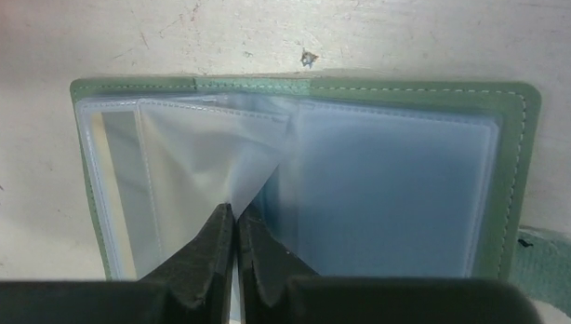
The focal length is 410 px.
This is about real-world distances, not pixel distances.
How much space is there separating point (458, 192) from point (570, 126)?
31 mm

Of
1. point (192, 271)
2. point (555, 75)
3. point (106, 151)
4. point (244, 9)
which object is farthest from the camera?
point (106, 151)

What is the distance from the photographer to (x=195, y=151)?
0.467ft

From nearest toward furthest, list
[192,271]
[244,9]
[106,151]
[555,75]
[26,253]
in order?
[192,271] < [555,75] < [244,9] < [106,151] < [26,253]

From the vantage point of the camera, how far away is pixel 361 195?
0.13m

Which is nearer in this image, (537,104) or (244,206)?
(537,104)

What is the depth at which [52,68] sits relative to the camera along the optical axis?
16.4 centimetres

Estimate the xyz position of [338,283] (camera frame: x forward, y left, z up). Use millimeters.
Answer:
(34, -4, -10)

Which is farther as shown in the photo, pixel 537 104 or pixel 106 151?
pixel 106 151

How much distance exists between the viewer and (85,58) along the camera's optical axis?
6.14 inches

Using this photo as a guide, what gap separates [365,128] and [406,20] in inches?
1.25

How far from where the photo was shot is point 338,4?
118mm

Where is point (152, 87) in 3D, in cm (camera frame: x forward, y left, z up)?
(14.9, 5.1, 2.9)

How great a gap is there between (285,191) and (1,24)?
14.7 centimetres

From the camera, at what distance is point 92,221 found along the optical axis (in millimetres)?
185

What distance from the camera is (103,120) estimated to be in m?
0.15

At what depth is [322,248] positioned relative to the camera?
0.14 m

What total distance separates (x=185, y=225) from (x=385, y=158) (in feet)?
0.26

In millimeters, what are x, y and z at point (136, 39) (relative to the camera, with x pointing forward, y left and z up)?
(145, 55, 46)

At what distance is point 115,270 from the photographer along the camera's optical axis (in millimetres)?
180

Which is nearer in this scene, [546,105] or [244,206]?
[546,105]

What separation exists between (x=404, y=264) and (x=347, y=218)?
0.075ft

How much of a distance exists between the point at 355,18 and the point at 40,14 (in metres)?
0.13
